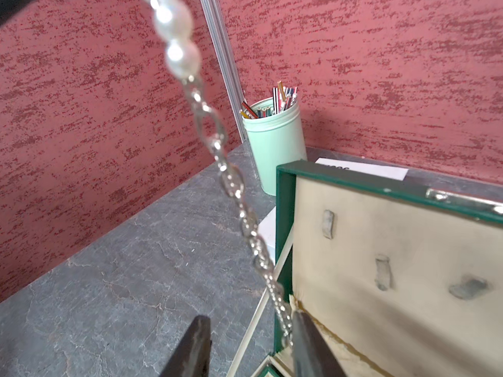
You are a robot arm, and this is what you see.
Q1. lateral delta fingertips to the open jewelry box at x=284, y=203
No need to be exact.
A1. right 3 centimetres

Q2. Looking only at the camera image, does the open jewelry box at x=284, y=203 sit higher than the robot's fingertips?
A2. yes

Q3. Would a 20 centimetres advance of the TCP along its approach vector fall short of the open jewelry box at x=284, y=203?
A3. no

